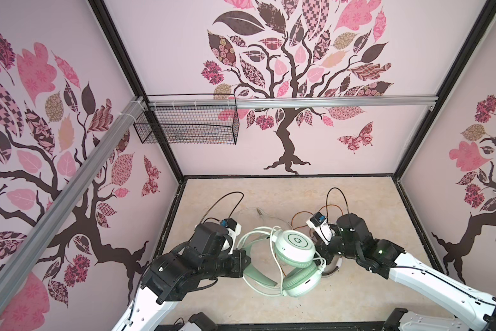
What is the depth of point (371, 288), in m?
0.87
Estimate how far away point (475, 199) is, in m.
0.79
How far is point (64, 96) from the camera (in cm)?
59.6
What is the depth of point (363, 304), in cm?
82.5
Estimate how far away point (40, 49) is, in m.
0.54
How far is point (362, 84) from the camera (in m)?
0.91
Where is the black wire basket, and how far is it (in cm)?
(212, 125), 80.7 cm
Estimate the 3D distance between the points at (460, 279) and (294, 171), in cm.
85.6
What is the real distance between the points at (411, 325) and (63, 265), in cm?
92.9
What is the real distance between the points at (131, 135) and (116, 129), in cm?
10.1
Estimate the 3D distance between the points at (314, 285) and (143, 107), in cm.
90.0
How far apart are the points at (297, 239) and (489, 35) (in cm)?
91.2
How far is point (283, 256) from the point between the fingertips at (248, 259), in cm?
18.1
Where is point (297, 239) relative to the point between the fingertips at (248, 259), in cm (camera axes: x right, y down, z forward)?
13.5, -7.9, -10.7
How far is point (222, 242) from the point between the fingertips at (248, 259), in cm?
19.6
